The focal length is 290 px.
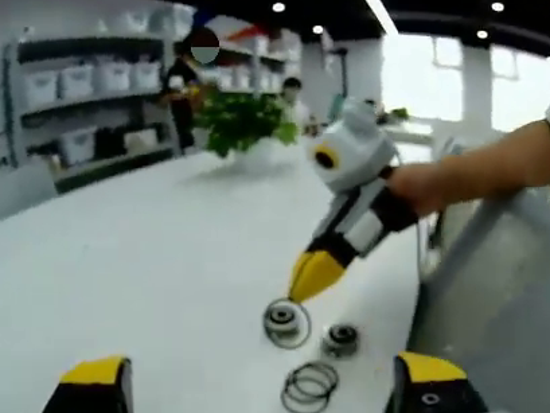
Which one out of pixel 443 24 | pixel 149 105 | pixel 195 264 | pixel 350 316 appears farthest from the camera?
pixel 443 24

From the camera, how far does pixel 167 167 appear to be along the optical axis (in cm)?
121.0

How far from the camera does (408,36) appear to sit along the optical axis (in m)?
4.205

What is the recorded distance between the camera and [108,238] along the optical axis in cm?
53.7

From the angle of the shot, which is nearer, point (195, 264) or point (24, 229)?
point (195, 264)

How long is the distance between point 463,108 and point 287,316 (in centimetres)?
527.5

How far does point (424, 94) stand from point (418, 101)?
0.170 m

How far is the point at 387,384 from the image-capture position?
0.727 feet

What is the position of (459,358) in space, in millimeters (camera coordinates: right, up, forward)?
(196, -152, 221)

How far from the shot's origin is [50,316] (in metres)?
0.294

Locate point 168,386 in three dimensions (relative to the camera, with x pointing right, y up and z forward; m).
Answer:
(-0.101, -0.173, 0.222)

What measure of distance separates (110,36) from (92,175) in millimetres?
1303

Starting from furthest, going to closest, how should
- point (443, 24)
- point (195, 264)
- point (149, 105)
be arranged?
point (443, 24), point (149, 105), point (195, 264)

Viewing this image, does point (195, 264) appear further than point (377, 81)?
No

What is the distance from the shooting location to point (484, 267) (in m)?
0.269

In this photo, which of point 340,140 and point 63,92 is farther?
point 63,92

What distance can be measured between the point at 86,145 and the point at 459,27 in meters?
5.820

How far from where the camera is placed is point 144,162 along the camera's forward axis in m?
2.758

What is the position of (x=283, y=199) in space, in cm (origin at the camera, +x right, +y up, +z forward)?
(2.1, 1.7, 72.8)

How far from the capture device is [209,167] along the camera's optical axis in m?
1.148

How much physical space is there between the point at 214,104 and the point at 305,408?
93.9 cm

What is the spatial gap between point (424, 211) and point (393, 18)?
511.2cm

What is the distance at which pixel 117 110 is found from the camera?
2467mm
